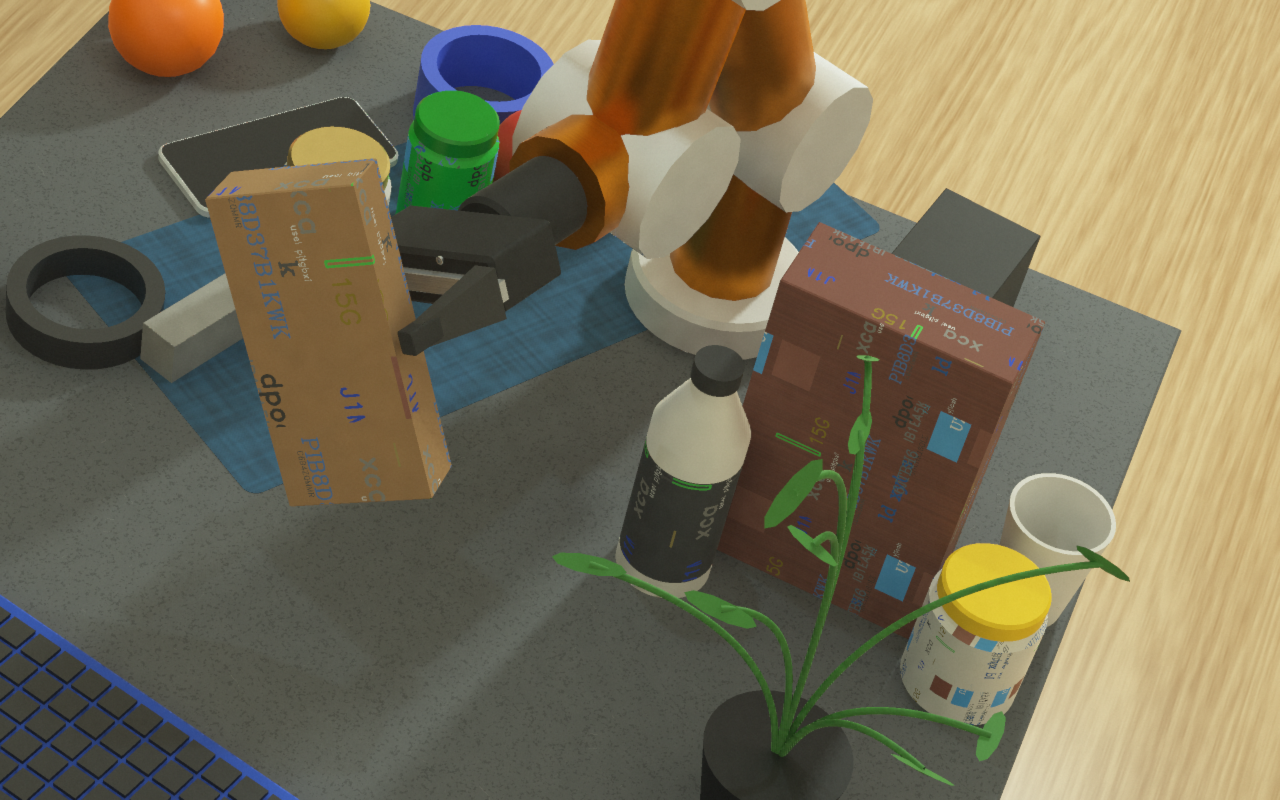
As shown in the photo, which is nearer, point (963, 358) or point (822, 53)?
point (963, 358)

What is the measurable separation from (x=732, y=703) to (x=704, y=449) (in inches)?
6.13

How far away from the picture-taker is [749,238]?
1.771m

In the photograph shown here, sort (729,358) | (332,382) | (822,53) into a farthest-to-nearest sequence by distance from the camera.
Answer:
1. (822,53)
2. (729,358)
3. (332,382)

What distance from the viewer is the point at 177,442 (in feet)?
5.496

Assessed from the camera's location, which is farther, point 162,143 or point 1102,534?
point 162,143

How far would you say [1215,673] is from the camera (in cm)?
257.7

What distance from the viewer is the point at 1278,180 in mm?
3153

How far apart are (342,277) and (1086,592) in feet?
4.500

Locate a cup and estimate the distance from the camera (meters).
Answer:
(1057, 528), 1.700 meters

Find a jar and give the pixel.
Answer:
(449,151)

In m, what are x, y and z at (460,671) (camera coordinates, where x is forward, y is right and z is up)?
(1.588, -0.107, -0.162)

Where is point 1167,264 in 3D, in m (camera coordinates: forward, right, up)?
(3.004, 0.594, 0.153)

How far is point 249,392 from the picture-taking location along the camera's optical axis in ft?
5.631

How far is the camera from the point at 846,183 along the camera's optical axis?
3.001 meters

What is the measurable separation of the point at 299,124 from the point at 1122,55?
162.5 cm

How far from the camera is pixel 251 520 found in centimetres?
164.1

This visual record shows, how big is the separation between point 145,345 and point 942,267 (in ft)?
1.765

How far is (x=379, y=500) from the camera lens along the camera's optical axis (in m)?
1.473
